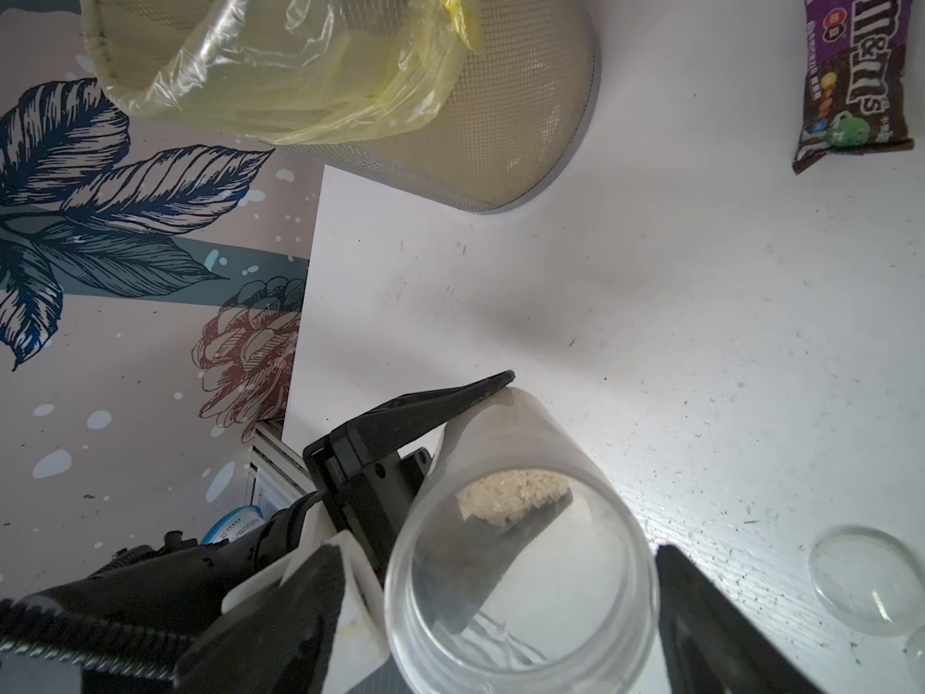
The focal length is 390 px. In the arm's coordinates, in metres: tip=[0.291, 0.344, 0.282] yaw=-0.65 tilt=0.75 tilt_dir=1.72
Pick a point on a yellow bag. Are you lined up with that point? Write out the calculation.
Yellow bag: at (274, 70)
Going straight down, the gripper lands at: (683, 419)
Gap right in the image ≈ -0.107 m
Gap up in the image ≈ 0.155 m
Image right, in the arm's axes = (cos(yaw), sin(yaw)) = (cos(-0.65), sin(-0.65)) = (0.796, -0.605)
Image up, in the arm's axes = (-sin(yaw), cos(yaw)) = (0.605, 0.796)
Move = gap right × image right + gap up × image up = -0.107 × (0.796, -0.605) + 0.155 × (0.605, 0.796) = (0.009, 0.188) m
New position = tip + move = (0.291, 0.344) + (0.009, 0.188) = (0.300, 0.532) m
Length of the move = √(0.009² + 0.188²) = 0.188 m
Lined up (within 0.02 m)? 0.188 ≥ 0.02, so no
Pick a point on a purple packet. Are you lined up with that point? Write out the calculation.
Purple packet: at (855, 30)
Going straight down, the gripper lands at: (683, 419)
Gap right in the image ≈ 0.107 m
Gap up in the image ≈ 0.241 m
Image right, in the arm's axes = (cos(yaw), sin(yaw)) = (cos(-0.65), sin(-0.65)) = (0.796, -0.605)
Image up, in the arm's axes = (-sin(yaw), cos(yaw)) = (0.605, 0.796)
Move = gap right × image right + gap up × image up = 0.107 × (0.796, -0.605) + 0.241 × (0.605, 0.796) = (0.231, 0.127) m
New position = tip + move = (0.291, 0.344) + (0.231, 0.127) = (0.522, 0.471) m
Length of the move = √(0.231² + 0.127²) = 0.264 m
Lined up (within 0.02 m)? 0.264 ≥ 0.02, so no
